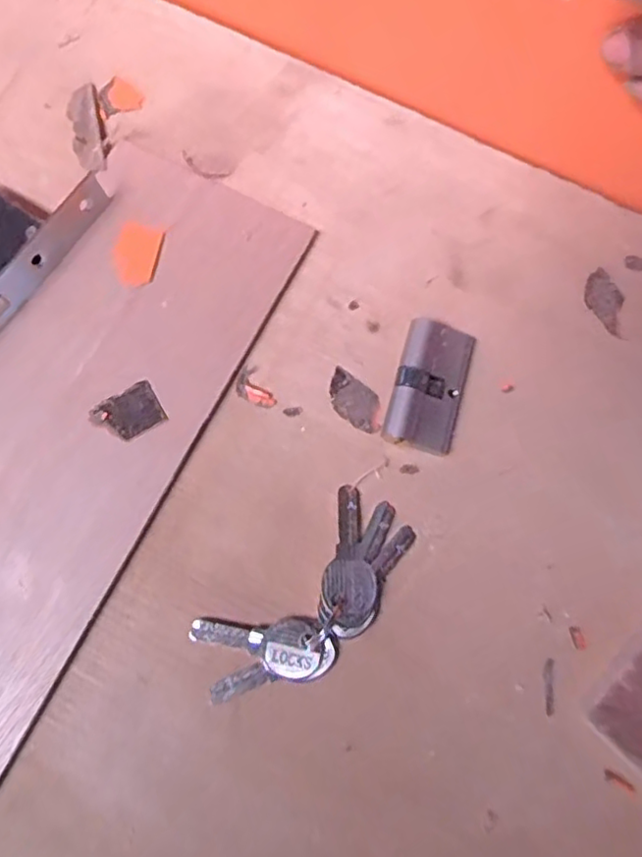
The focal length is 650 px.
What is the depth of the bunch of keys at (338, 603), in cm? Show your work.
Opposite edges: (213, 703), (408, 525)
Real span ≈ 11.6 cm
Span in the image = √((408 - 213)² + (703 - 525)²) = 264 px
Distance = focal length × real span / span in the image = 650 × 11.6 / 264 = 28.6 cm
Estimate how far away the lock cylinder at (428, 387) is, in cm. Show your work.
Opposite edges: (447, 324), (414, 447)
Real span ≈ 6.0 cm
Span in the image = √((447 - 414)² + (447 - 324)²) = 127 px
Distance = focal length × real span / span in the image = 650 × 6.0 / 127 = 30.7 cm
